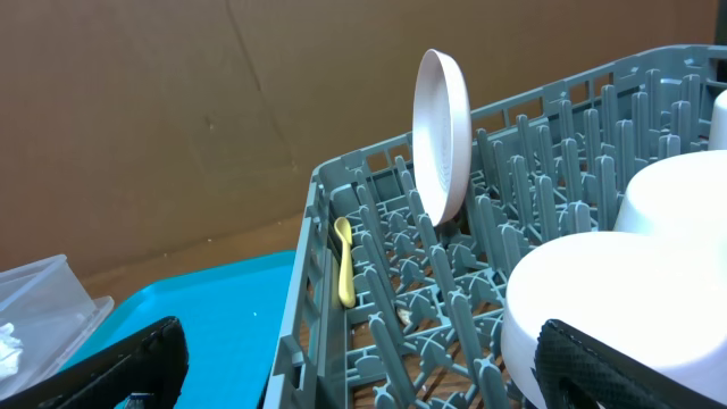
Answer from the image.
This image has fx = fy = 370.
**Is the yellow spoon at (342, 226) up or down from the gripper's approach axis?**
down

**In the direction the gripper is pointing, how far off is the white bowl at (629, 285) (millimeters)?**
79

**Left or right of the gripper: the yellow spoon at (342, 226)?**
left

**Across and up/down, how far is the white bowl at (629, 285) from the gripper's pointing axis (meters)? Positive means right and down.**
(0.136, 0.043)

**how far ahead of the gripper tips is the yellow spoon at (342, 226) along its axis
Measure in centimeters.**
34.4

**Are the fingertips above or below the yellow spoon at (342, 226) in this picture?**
below

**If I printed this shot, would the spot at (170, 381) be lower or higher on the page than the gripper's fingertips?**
lower

